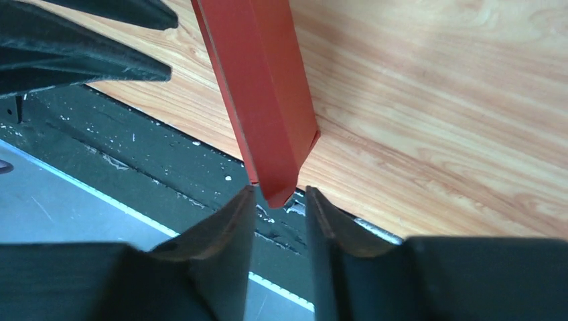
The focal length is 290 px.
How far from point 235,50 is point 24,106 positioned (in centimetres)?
31.6

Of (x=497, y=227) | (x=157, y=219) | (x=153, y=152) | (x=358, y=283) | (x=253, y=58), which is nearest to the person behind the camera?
(x=358, y=283)

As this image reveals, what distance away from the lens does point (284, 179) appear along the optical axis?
0.490 feet

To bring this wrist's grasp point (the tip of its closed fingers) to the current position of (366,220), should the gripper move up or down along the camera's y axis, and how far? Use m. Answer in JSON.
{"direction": "down", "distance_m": 0.035}

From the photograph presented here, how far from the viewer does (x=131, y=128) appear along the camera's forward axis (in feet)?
0.922

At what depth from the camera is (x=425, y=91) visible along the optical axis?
194 millimetres

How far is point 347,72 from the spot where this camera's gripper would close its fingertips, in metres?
0.110

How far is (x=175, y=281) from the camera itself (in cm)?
5.0

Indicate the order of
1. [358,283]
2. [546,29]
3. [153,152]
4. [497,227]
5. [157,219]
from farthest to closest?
[157,219] → [153,152] → [497,227] → [546,29] → [358,283]

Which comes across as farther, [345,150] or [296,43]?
[345,150]

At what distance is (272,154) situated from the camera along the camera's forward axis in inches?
5.64

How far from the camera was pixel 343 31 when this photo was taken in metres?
0.194

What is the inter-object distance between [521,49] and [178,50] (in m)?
0.238

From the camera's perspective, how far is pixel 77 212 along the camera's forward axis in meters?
0.357

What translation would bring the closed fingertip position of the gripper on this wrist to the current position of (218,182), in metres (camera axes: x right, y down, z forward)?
(-0.055, 0.005, 0.127)

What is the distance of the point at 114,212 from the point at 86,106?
0.413 feet

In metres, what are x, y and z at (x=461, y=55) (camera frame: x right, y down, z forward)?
(0.114, -0.065, 0.180)

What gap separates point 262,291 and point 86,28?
0.293 m

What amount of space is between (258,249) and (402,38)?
22.5cm

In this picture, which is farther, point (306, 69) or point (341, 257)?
point (306, 69)

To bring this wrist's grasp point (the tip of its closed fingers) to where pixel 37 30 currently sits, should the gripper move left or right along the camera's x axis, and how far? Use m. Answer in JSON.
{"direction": "left", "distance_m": 0.070}

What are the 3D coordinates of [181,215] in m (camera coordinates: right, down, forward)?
(-0.105, 0.060, 0.304)

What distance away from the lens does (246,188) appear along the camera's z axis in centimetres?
13.8

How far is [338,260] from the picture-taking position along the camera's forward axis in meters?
0.076

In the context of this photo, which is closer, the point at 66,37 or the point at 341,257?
the point at 341,257

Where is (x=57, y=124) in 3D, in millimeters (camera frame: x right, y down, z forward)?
(-241, -38, 306)
